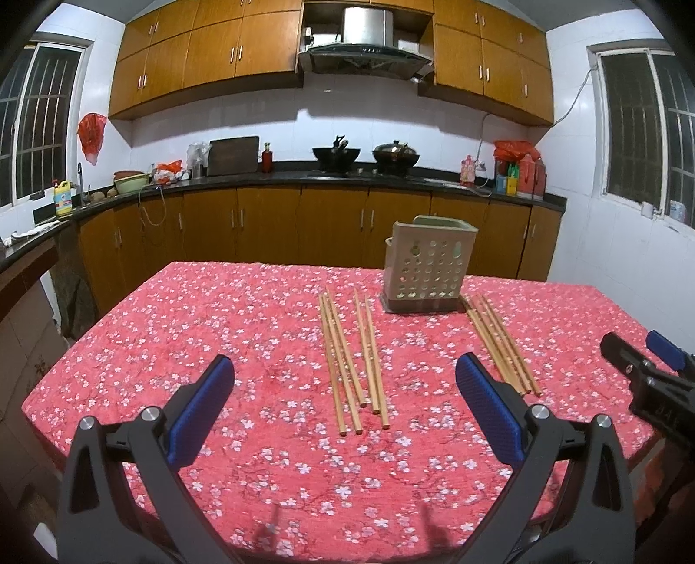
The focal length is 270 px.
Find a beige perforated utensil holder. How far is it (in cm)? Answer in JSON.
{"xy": [428, 251], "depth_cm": 37.6}
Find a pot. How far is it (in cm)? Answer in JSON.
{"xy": [394, 157], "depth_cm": 155.7}
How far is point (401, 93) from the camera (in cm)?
165.4
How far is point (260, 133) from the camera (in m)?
1.74
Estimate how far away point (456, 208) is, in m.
1.50
